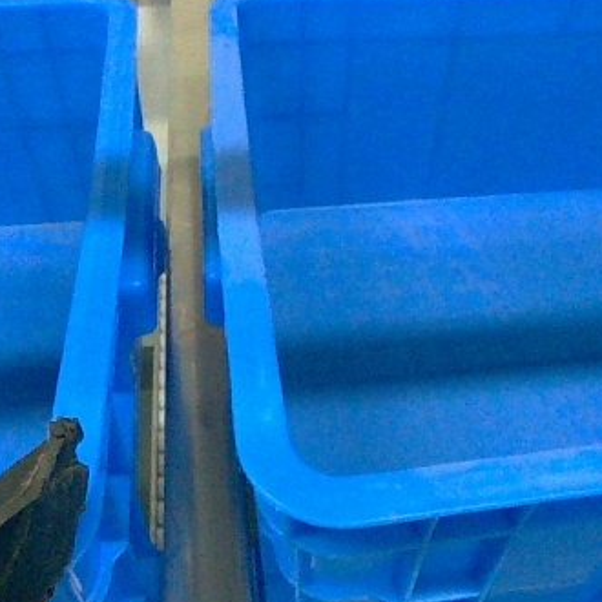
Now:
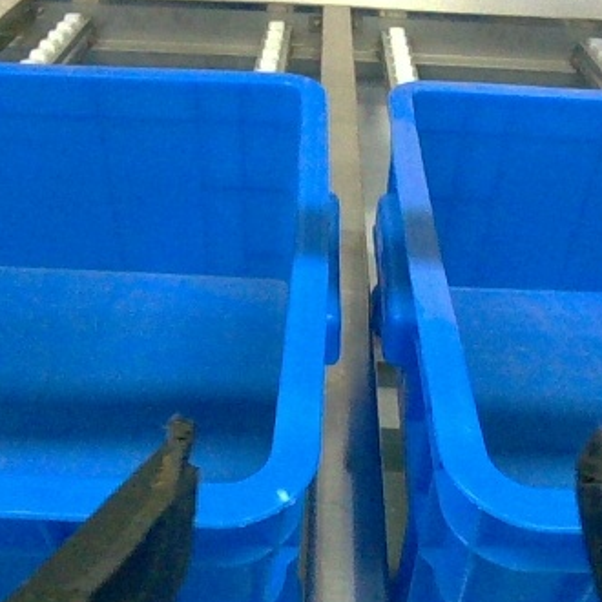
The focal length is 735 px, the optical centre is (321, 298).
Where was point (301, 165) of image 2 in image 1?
[103, 102]
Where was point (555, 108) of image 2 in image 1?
[398, 5]
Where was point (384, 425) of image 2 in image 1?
hidden
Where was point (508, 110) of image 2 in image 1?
[347, 11]
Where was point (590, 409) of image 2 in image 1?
[460, 326]
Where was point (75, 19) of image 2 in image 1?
out of view
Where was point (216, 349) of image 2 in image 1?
[61, 306]
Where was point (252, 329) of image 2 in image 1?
hidden
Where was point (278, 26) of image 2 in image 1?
out of view
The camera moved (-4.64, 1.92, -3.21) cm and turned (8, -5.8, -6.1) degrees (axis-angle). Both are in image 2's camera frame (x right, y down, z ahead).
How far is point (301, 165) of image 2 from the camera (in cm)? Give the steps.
Match in image 1: (103, 102)
Lens distortion: small
Without the rotation = (103, 102) rotated by (-8, 5.8, 6.1) degrees = (202, 195)
Disparity in x = 202 - 301 = -99 px
Pixels from centre = 202 - 321 = -119 px
Depth = (focal length * move right - pixels from centre * move ahead) / disparity = (735 * (-4.64) - (-119) * (-3.21)) / (-99) = (-3410.4 - 381.99) / (-99) = -3792.39 / (-99) = 38.3 cm
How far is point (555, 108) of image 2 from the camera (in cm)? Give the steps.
Match in image 1: (398, 5)
Lens distortion: small
Without the rotation = (398, 5) rotated by (-8, 5.8, 6.1) degrees = (494, 128)
Disparity in x = 494 - 555 = -61 px
Pixels from centre = 494 - 321 = 173 px
Depth = (focal length * move right - pixels from centre * move ahead) / disparity = (735 * (-4.64) - 173 * (-3.21)) / (-61) = (-3410.4 - (-555.33)) / (-61) = -2855.07 / (-61) = 46.8 cm
